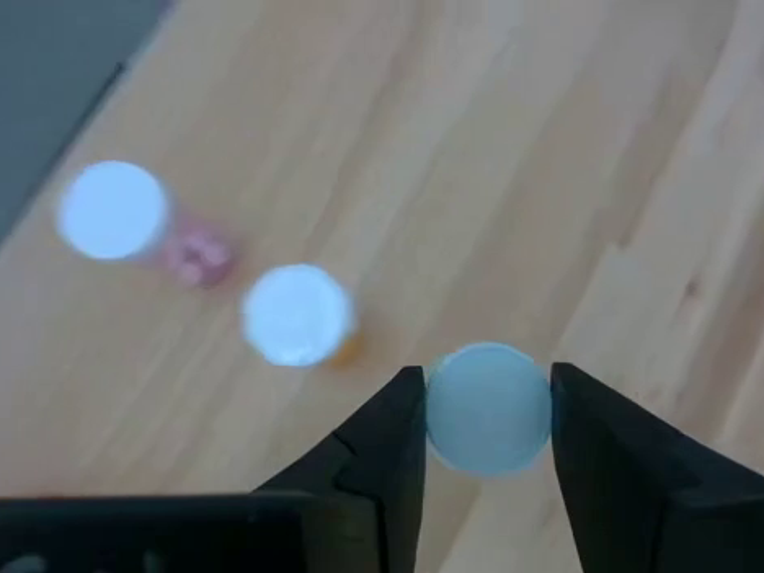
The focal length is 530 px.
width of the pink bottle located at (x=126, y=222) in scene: 2cm
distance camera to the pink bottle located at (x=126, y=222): 13cm
